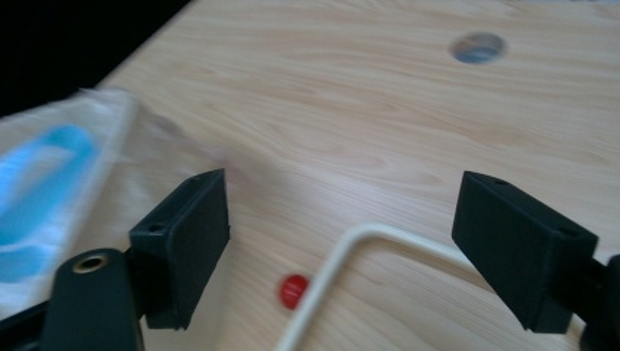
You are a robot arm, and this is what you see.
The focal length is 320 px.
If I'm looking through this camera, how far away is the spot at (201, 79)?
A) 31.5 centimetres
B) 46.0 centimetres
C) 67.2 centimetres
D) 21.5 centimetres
B
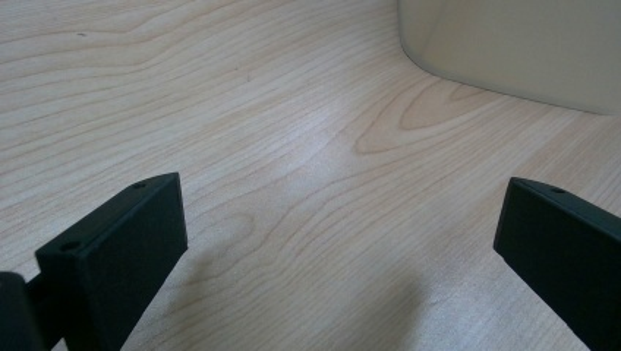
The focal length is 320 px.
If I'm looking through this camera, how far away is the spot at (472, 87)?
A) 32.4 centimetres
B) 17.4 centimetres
B
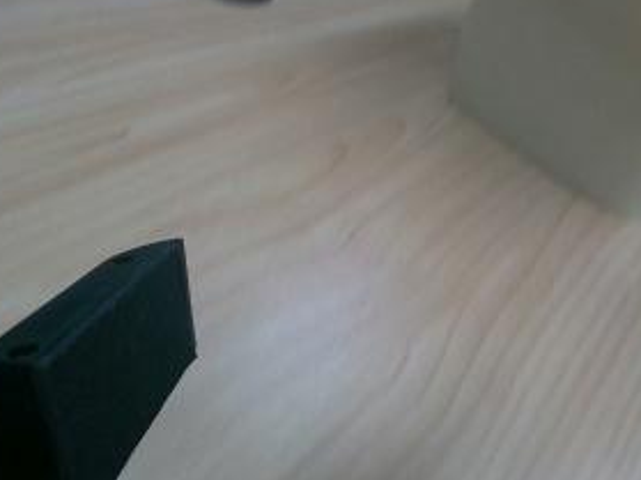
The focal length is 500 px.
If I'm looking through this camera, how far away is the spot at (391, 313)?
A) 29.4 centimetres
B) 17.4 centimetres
B
